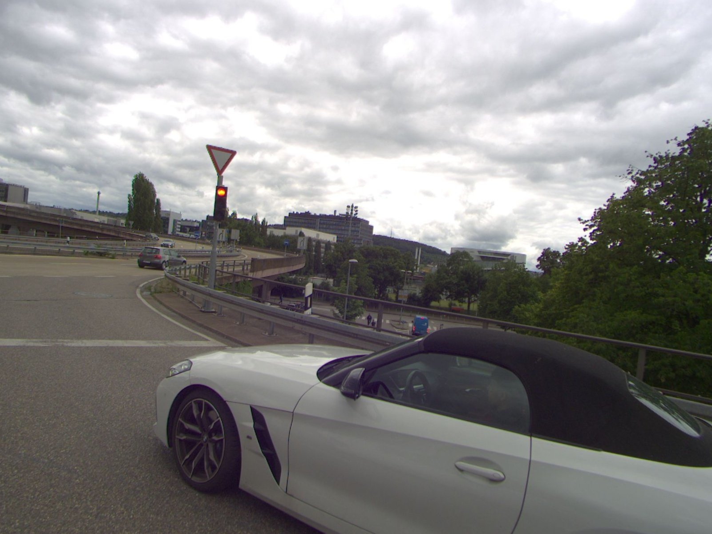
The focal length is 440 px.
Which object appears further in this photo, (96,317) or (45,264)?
(45,264)

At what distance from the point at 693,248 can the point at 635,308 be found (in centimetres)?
237

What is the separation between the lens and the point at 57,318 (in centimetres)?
836

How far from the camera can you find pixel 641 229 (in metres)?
14.5

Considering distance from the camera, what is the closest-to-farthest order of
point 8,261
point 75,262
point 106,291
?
point 106,291 → point 8,261 → point 75,262

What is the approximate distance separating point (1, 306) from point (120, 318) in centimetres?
222

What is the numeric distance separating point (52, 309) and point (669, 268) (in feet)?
58.4

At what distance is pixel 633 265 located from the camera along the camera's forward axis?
52.6 ft

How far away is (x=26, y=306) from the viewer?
9.16 m

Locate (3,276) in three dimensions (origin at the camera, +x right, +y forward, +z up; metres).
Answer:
(-12.08, 14.50, -0.31)

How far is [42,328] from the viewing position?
23.8ft

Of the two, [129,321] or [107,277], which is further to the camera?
[107,277]

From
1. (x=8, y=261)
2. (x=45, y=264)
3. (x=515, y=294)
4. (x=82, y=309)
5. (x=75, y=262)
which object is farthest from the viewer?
(x=515, y=294)

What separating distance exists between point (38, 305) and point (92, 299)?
2.34m

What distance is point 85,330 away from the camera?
24.9 feet

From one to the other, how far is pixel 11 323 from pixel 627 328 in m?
15.9

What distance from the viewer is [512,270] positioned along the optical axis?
60688 millimetres

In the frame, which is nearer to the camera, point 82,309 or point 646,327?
point 82,309

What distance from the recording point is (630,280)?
1487 cm

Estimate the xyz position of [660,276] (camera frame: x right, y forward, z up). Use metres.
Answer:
(10.58, 15.81, -0.33)

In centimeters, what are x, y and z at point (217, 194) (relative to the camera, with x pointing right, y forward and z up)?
(-363, 1138, 182)

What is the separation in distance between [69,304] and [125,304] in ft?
4.82

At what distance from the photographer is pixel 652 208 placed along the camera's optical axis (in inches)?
647
